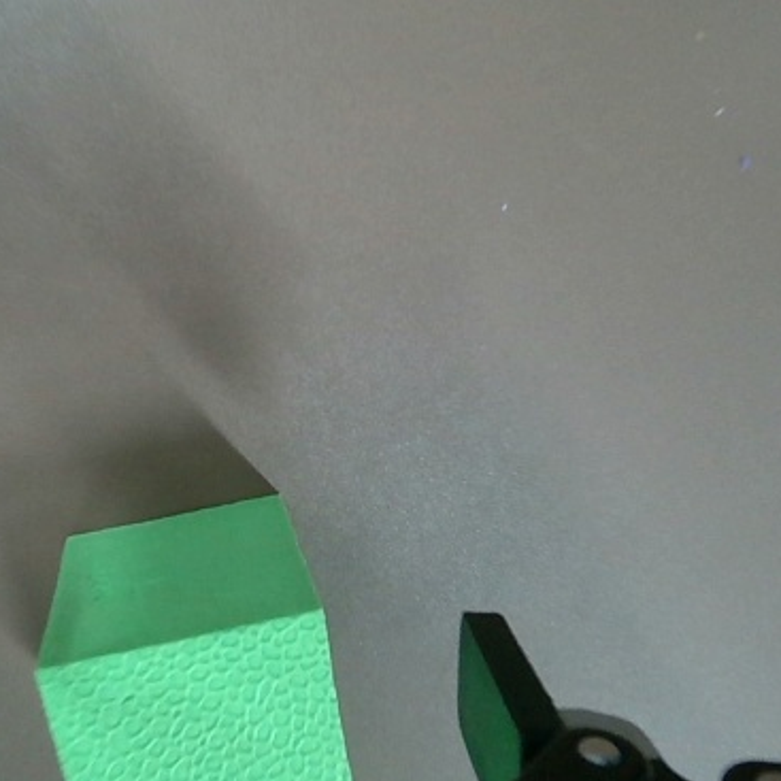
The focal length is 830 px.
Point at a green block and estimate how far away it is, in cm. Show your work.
Pixel: (184, 677)
Endpoints: (48, 711), (329, 665)
Size in the image = √((329 − 48)² + (711 − 665)²) = 285 px
Real size ≈ 5.9 cm
Distance = focal length × real size ÷ size in the image = 830 × 5.9 ÷ 285 = 17.2 cm
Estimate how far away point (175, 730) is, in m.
0.172
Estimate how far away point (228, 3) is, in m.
0.198
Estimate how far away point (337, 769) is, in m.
0.179
